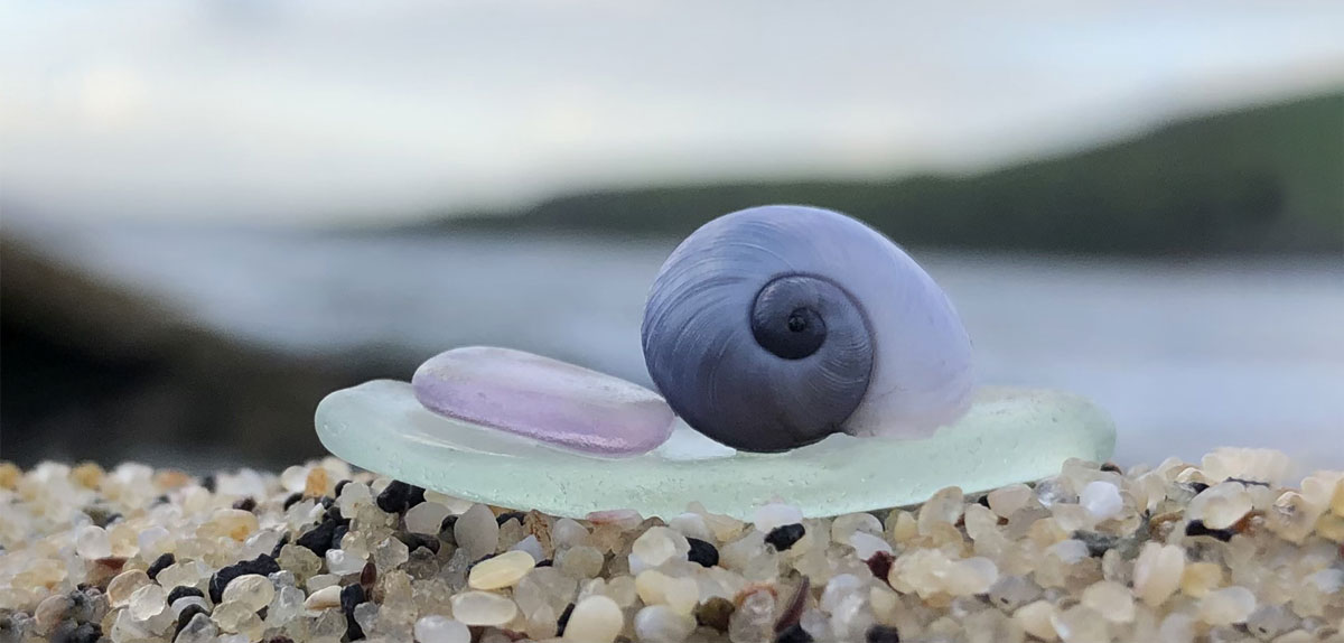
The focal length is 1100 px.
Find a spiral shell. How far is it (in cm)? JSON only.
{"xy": [802, 333], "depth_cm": 3.5}
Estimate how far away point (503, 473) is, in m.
0.04
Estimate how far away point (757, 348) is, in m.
0.04
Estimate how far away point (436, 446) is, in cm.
3.6
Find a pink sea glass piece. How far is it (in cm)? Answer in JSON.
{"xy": [543, 400], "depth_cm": 3.7}
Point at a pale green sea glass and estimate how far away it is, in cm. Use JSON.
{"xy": [714, 466], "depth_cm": 3.7}
